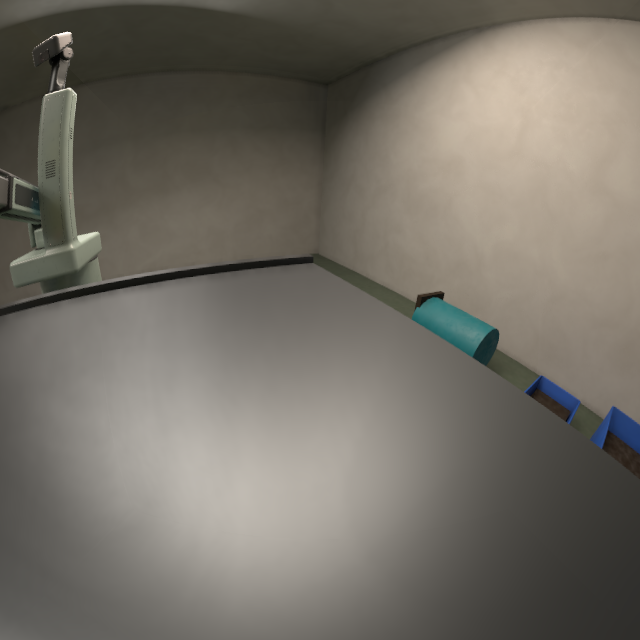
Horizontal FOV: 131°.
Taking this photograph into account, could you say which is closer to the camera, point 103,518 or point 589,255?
point 103,518

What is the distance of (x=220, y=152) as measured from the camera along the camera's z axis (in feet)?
9.761

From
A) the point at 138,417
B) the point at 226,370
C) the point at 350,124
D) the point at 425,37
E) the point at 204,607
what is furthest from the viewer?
the point at 350,124

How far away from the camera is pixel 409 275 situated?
8.723 feet

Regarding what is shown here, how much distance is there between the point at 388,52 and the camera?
193.1 cm

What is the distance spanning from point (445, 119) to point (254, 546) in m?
2.736

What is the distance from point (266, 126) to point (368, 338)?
388.5 cm

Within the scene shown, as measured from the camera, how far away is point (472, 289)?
2.031 m

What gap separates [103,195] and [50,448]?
377.3 cm

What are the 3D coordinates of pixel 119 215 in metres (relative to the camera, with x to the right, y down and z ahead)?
(-2.502, -1.304, 2.686)

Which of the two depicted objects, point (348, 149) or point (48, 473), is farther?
point (348, 149)

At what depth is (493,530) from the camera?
0.105 m

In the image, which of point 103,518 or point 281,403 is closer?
point 103,518

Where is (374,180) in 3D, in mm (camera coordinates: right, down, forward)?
(608, -1555, 2808)

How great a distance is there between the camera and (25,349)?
0.214 meters

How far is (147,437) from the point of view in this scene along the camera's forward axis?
157 millimetres

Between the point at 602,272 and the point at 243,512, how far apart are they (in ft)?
6.668

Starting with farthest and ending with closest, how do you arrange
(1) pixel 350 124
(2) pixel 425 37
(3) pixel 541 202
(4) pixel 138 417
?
(1) pixel 350 124 → (2) pixel 425 37 → (3) pixel 541 202 → (4) pixel 138 417

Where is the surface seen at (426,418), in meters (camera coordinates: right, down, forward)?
(0.082, 0.075, 0.194)

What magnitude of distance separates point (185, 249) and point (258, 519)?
12.428ft

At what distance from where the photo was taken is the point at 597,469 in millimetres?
120

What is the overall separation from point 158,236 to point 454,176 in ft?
11.131

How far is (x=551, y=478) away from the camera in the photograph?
0.127m
